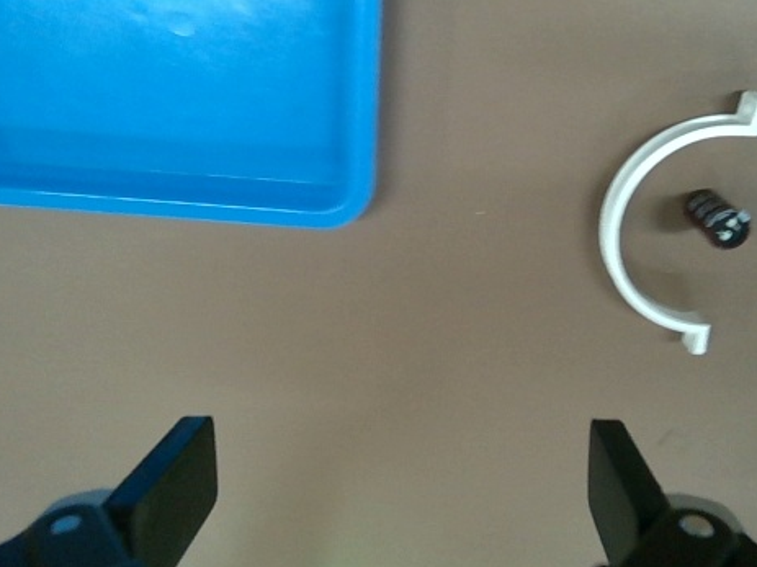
- To decrease the distance from the white C-shaped bracket, which vertical direction in the image should the gripper take?
- up
- Say the gripper slides left. Does it end up farther from the white C-shaped bracket? Reply YES or NO.
- YES
- The capacitor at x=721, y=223 right or left of gripper?
- right
- what vertical direction in the picture gets the gripper closer to the capacitor, down or up?
- up
